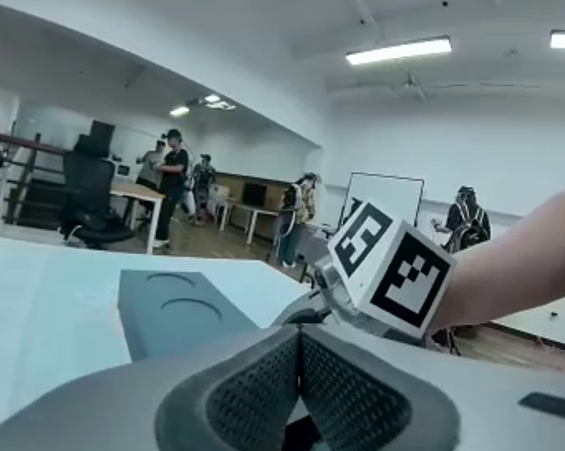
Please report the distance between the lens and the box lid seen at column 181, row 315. 0.32 meters
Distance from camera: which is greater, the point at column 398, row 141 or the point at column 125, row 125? The point at column 125, row 125
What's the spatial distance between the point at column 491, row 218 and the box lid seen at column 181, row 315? 3.68 meters
